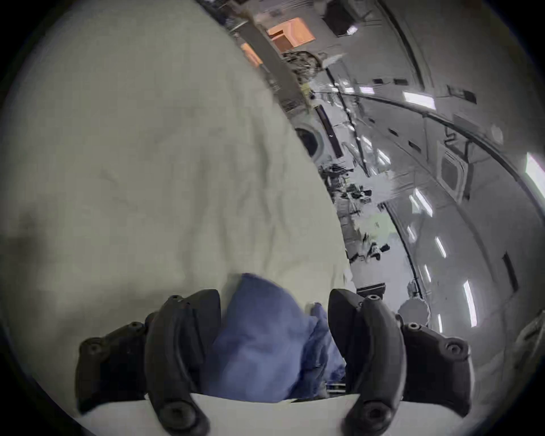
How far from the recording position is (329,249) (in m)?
0.696

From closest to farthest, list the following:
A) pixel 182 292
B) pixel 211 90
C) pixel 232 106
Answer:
pixel 182 292 < pixel 211 90 < pixel 232 106

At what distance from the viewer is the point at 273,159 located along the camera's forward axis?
369 millimetres

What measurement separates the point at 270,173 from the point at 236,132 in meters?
0.112

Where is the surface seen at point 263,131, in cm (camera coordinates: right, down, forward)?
(-2.3, -22.1, 37.2)

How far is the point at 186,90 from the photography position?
0.149 metres

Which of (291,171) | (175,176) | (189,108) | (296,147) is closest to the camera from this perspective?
(175,176)

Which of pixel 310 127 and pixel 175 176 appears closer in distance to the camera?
pixel 175 176

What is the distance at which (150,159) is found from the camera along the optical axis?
0.103m

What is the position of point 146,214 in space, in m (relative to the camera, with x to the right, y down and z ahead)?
(-0.091, -0.003, 0.094)

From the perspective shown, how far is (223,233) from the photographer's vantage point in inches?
6.44

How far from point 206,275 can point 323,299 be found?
1.389ft

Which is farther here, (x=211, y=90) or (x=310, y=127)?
(x=310, y=127)

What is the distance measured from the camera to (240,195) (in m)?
0.210

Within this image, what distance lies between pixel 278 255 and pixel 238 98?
1.111ft

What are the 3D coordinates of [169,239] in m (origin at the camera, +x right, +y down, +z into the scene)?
(-0.079, 0.016, 0.106)

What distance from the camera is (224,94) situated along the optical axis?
0.235 m

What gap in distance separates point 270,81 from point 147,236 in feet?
3.624

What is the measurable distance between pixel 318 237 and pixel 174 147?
1.771 ft

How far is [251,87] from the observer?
41.5 cm

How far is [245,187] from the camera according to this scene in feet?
0.746

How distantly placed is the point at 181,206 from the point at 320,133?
4.960 ft

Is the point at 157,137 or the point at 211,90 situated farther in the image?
the point at 211,90
